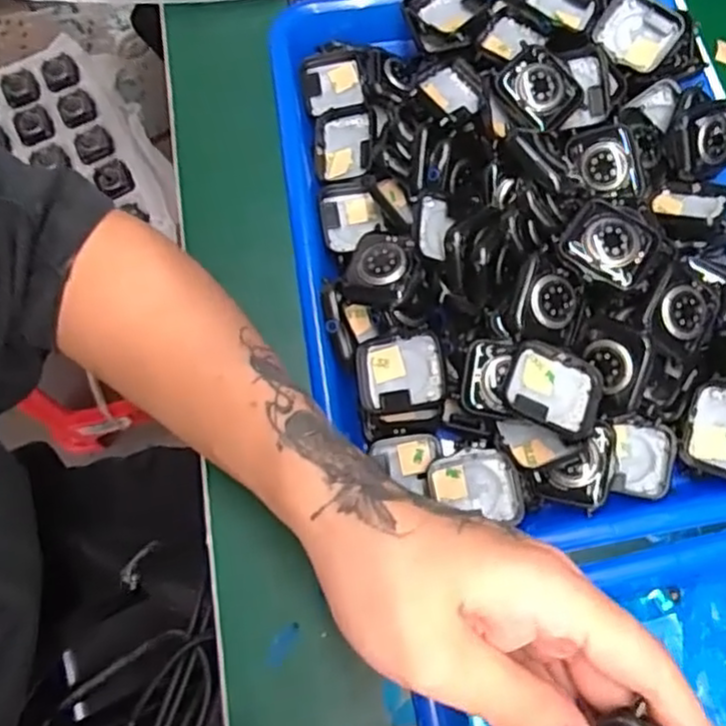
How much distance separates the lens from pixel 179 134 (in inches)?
20.24

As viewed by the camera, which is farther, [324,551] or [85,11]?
[85,11]

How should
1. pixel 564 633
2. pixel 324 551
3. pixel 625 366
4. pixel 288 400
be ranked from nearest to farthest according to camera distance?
pixel 564 633
pixel 324 551
pixel 288 400
pixel 625 366

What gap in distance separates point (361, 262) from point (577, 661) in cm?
19.8

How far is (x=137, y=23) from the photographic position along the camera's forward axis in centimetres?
92.1

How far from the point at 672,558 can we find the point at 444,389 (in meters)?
0.13

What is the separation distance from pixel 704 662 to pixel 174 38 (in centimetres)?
46.9

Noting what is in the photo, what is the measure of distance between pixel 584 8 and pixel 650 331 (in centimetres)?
19.5

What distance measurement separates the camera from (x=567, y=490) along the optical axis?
314mm

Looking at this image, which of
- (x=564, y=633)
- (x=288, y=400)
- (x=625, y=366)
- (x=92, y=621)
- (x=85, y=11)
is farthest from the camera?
(x=85, y=11)

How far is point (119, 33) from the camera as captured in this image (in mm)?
1347

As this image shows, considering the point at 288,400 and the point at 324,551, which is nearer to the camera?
the point at 324,551

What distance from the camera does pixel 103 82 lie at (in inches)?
30.91

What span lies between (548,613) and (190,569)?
1.049 ft

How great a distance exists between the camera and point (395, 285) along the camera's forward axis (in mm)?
327

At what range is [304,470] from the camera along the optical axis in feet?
0.84

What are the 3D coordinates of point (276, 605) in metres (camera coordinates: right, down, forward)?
(-0.039, 0.113, 0.336)

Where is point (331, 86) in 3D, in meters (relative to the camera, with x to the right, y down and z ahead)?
(-0.018, -0.165, 0.397)

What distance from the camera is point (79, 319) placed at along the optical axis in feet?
1.10

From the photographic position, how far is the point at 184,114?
0.50m

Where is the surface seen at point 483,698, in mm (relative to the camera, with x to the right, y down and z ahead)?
(38, 104, 220)

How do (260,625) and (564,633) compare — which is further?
(260,625)

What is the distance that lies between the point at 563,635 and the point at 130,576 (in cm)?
32.3
